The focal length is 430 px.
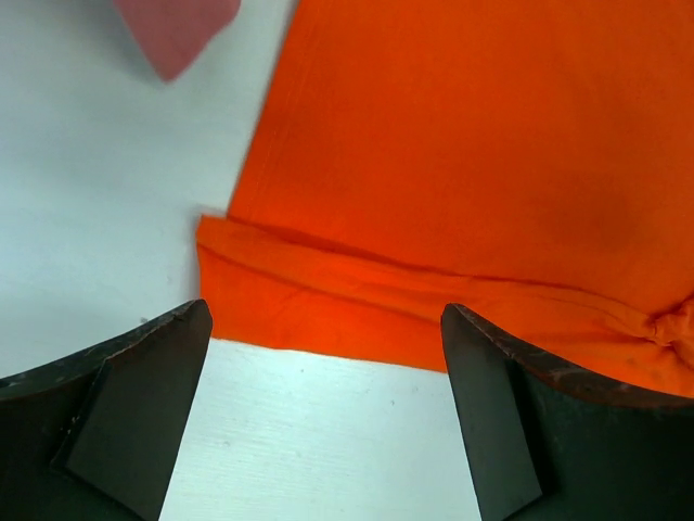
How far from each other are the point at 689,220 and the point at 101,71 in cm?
45.4

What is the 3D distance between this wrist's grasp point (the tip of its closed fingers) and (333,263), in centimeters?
12.7

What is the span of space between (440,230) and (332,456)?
0.187 meters

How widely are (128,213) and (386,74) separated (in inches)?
6.73

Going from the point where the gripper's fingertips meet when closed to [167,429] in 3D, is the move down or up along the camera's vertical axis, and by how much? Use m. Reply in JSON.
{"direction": "down", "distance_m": 0.029}

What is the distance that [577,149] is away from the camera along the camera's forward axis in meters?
0.310

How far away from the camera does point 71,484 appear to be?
0.250 ft

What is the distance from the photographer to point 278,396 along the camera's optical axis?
0.295m

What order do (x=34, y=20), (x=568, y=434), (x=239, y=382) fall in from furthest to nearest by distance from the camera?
(x=239, y=382) > (x=34, y=20) > (x=568, y=434)

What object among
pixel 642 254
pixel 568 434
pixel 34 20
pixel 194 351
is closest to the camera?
pixel 568 434

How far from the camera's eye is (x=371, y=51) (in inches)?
9.84

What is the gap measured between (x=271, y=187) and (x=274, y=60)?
7.1 cm

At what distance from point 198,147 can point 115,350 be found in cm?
16.7

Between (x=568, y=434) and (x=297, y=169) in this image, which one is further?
(x=297, y=169)

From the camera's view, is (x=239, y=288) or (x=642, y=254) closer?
(x=239, y=288)

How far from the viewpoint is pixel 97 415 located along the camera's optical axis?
8.3 centimetres

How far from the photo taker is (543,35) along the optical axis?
0.278 metres

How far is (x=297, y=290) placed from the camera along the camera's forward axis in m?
0.272

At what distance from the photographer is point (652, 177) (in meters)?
0.338

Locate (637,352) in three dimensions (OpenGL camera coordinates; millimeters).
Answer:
(274, -80, -386)

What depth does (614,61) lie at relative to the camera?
0.298 meters

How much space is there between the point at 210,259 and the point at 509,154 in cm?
21.2

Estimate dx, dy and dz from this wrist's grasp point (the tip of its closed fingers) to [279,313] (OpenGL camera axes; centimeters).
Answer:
(-3.2, -1.4, -12.1)

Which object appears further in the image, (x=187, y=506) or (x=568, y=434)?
(x=187, y=506)

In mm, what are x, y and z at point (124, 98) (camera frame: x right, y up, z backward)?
(-113, 87, -221)

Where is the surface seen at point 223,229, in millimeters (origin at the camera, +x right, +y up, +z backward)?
(-68, 21, -251)

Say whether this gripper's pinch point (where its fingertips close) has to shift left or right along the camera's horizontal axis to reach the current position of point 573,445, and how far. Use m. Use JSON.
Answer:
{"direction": "right", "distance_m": 0.042}
